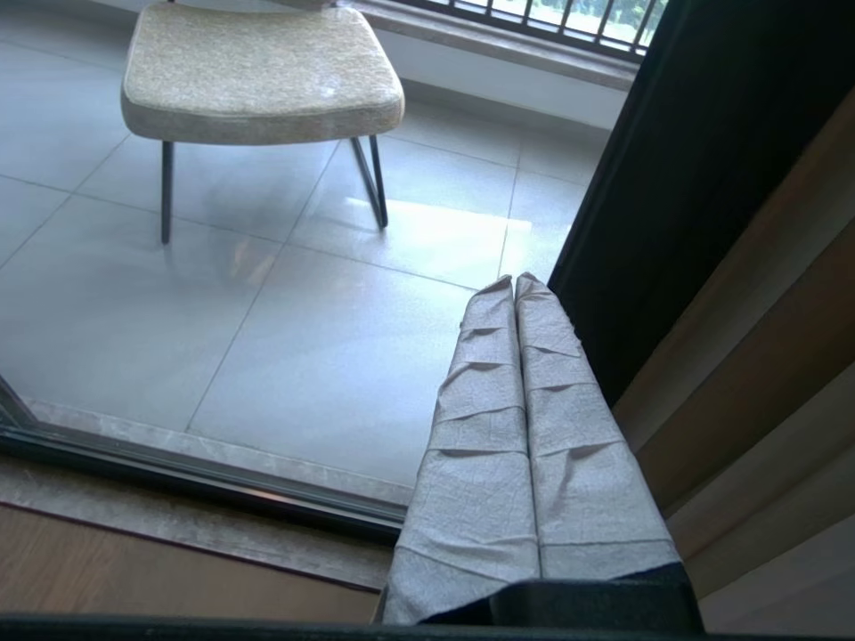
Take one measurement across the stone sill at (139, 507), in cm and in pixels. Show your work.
Real span ≈ 8.3 cm
Edge pixels: (133, 534), (143, 490)
Span in the image = √((143 - 133)² + (534 - 490)²) = 45 px
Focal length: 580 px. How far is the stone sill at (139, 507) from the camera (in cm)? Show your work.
Depth = focal length × real span / span in the image = 580 × 8.3 / 45 = 107.0 cm
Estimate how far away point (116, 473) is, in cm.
112.8
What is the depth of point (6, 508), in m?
1.071
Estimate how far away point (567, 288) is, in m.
0.552
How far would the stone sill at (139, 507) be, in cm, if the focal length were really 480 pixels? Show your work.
Depth = focal length × real span / span in the image = 480 × 8.3 / 45 = 88.5 cm
